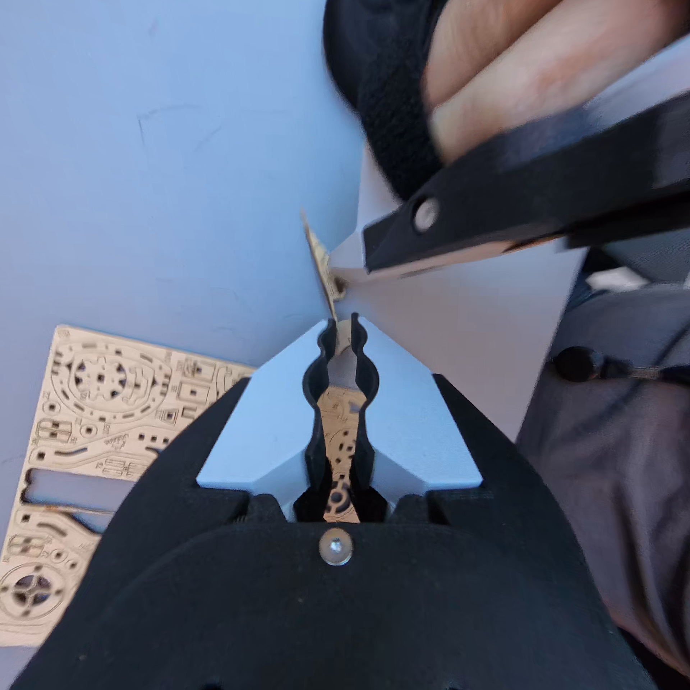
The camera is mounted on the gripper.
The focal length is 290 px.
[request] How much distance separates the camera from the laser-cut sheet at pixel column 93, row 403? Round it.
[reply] about 15cm
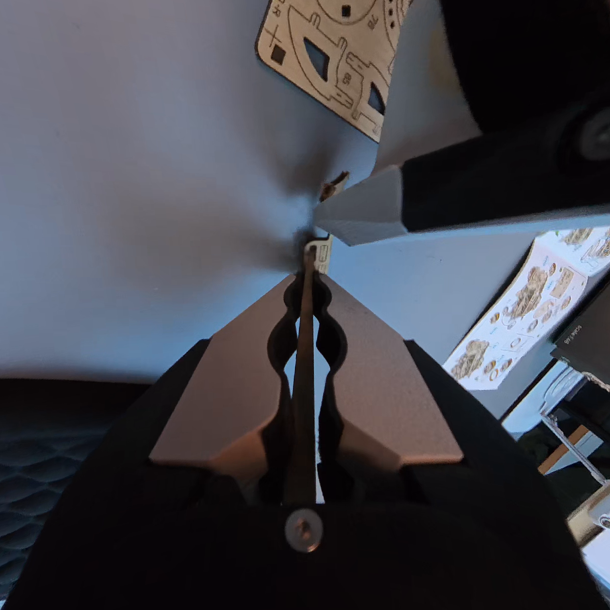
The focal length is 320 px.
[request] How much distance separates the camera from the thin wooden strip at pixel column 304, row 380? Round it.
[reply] about 10cm
